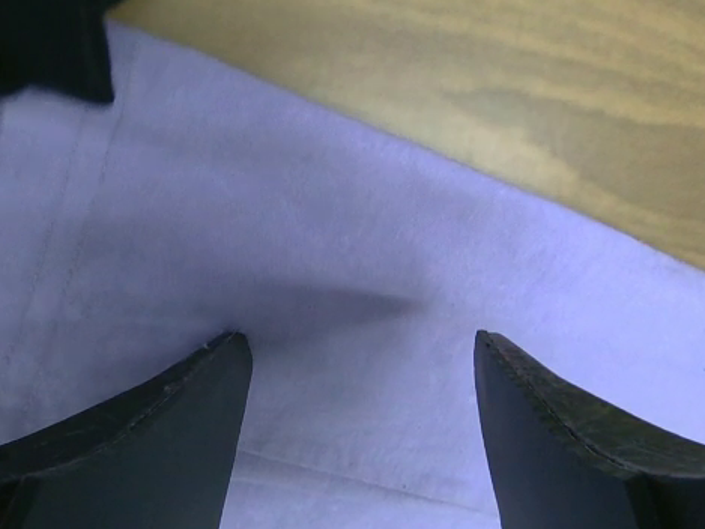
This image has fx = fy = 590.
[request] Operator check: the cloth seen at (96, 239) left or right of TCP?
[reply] Left for the cloth seen at (96, 239).
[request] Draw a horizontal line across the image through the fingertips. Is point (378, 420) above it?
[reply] No.
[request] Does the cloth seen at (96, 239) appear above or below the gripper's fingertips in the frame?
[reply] In the frame, the cloth seen at (96, 239) is above the gripper's fingertips.
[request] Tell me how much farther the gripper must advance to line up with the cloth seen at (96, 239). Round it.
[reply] 1 cm.
